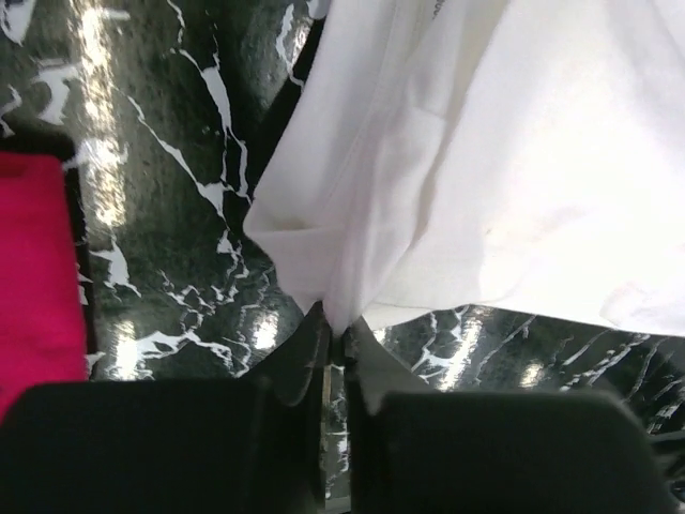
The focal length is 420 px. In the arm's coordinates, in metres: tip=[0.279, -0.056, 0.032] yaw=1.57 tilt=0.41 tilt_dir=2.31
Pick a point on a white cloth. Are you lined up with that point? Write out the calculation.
White cloth: pixel (484, 154)
Where the gripper would land: (330, 296)
Offset right in the image: about 0.062 m
Offset up in the image: about 0.047 m
Image right, in the arm's axes = (cos(yaw), sin(yaw)) = (cos(1.57), sin(1.57)) = (0.001, 1.000)
Image up, in the arm's axes = (-sin(yaw), cos(yaw)) = (-1.000, 0.001)
Move = offset right * image right + offset up * image up = 0.062 * (0.001, 1.000) + 0.047 * (-1.000, 0.001) = (-0.047, 0.062) m
Target = tip + move = (0.279, -0.056) + (-0.047, 0.062) = (0.232, 0.006) m
Length of the move = sqrt((-0.047)^2 + 0.062^2) = 0.078 m
Lined up (within 0.02 m)? 0.078 >= 0.02, so no
